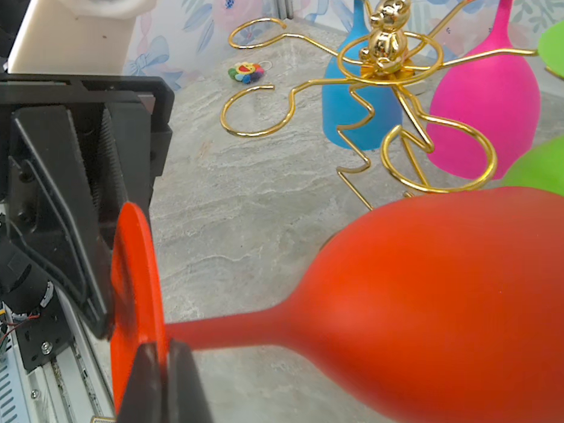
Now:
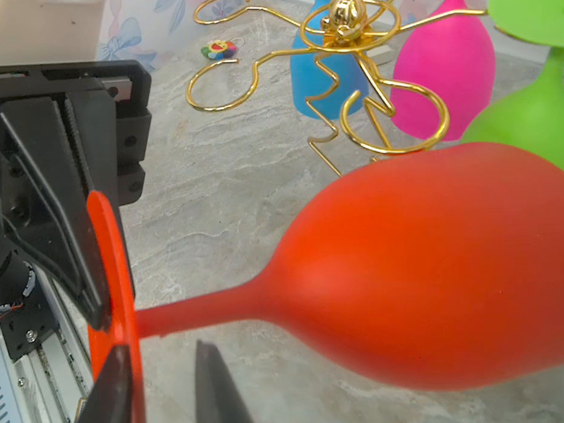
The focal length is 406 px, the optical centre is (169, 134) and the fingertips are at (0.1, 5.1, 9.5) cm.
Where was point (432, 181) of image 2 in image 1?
[470, 223]
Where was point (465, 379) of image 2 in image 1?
out of view
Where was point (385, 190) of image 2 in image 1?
[419, 229]
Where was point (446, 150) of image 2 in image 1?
[486, 192]
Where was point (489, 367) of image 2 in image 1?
[525, 422]
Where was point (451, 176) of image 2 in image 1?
[491, 219]
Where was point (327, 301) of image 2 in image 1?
[353, 337]
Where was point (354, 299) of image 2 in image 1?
[382, 338]
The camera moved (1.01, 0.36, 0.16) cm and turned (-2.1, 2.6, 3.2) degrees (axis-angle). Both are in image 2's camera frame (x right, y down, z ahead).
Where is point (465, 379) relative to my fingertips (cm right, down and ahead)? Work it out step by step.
Same point in image 1: out of view, so can't triangulate
Depth ≈ 12.3 cm
Right of the camera ≈ 9.0 cm
Down from the camera ≈ 6.9 cm
From the fingertips = (right, down, depth) − fingertips = (9.0, 6.9, 12.3) − (0.1, 5.1, 9.5) = (8.9, 1.8, 2.8) cm
Would the fingertips close on that exact spot? no
